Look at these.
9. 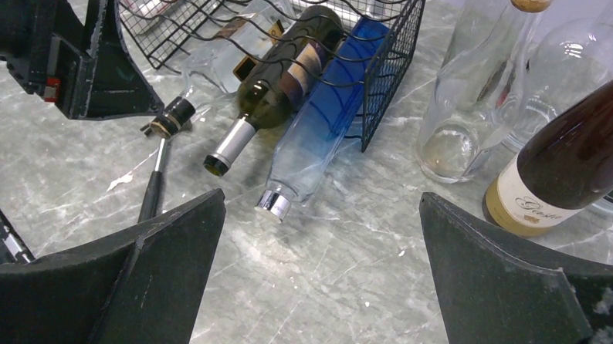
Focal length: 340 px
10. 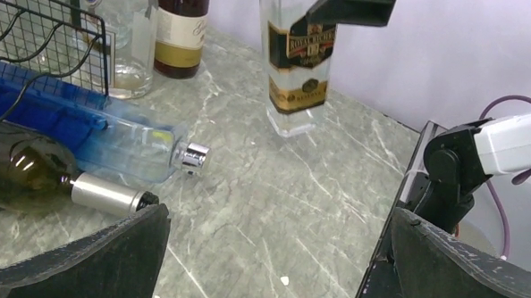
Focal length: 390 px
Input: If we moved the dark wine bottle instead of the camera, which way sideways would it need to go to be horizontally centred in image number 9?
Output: left
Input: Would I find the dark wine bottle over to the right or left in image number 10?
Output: left
